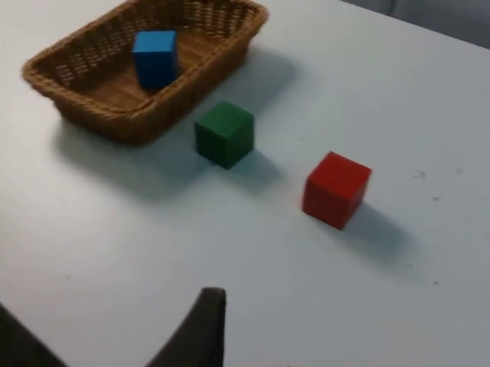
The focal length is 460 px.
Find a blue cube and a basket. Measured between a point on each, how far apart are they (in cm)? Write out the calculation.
Blue cube: pixel (155, 59), depth: about 59.7 cm
Basket: pixel (86, 73), depth: about 64.0 cm
Offset in the image plane: about 10.3 cm
Depth offset = 64.0 - 59.7 = 4.3 cm
Distance = sqrt(offset in the image plane^2 + depth offset^2) = sqrt(10.3^2 + 4.3^2) = 11.2 cm
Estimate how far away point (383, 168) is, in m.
0.542
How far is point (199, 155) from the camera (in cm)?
56.0
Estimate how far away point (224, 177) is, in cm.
53.8
